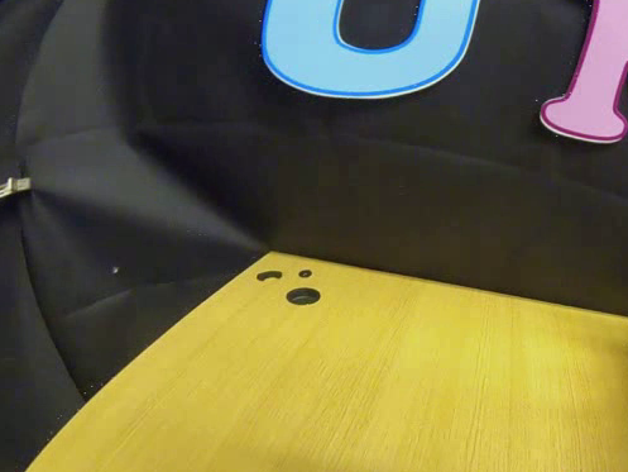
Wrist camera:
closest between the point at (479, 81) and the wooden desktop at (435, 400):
the wooden desktop at (435, 400)
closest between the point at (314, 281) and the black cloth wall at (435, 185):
the black cloth wall at (435, 185)
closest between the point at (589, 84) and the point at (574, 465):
the point at (574, 465)
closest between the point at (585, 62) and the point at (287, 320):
the point at (585, 62)
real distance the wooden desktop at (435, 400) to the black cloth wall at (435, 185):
33.1 centimetres
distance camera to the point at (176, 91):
62.5 centimetres
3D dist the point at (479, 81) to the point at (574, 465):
53.0 centimetres
